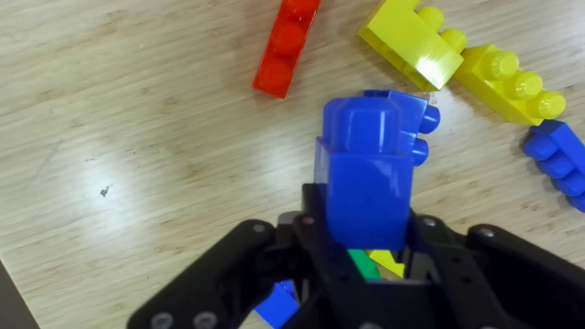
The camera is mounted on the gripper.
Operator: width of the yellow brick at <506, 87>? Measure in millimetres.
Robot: 51mm.
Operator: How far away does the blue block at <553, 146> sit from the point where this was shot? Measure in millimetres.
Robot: 352mm.
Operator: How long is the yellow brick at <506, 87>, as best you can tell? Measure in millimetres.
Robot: 99mm.
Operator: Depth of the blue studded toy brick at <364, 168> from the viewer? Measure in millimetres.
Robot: 128mm.
